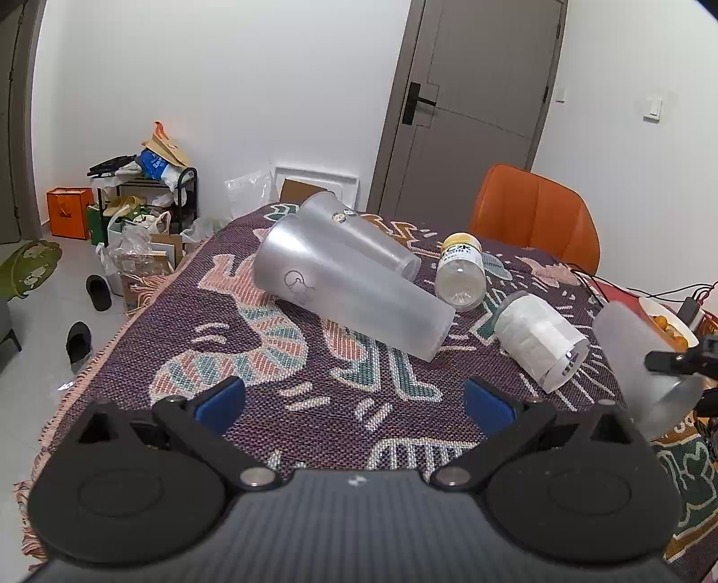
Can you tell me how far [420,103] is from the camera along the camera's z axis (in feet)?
4.761

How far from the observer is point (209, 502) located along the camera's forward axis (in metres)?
0.048

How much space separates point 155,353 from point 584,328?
21.10 inches

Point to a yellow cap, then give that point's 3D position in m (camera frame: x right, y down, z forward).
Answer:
(461, 240), at (0.141, -0.079, 0.423)

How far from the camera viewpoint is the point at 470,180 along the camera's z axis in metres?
1.670

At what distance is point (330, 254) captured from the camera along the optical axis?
0.975 feet

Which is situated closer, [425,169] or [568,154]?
[568,154]

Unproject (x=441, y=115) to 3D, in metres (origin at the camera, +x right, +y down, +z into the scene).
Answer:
(0.439, -0.937, 1.483)

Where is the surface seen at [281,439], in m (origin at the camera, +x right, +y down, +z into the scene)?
(-0.050, 0.093, 0.205)

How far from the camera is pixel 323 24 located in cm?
123.0

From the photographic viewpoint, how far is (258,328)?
11.75 inches

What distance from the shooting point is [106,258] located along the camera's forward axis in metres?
1.043

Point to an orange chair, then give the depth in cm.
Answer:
(535, 219), 86.6 cm

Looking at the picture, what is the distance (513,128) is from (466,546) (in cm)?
193.3

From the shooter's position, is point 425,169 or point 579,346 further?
point 425,169

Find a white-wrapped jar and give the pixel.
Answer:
[541, 338]

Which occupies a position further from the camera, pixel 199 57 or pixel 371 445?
pixel 199 57

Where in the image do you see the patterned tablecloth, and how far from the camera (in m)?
[269, 359], 0.265 m

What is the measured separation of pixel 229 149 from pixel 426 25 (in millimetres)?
1225

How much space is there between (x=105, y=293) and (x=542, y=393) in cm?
169.0

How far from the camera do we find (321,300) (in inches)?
11.62
